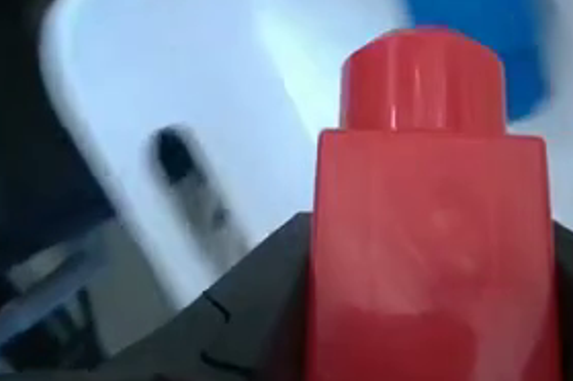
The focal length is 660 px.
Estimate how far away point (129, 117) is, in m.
0.181
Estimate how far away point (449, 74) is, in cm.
9.2
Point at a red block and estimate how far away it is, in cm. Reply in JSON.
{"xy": [434, 312], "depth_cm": 8.0}
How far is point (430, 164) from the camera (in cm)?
8.6
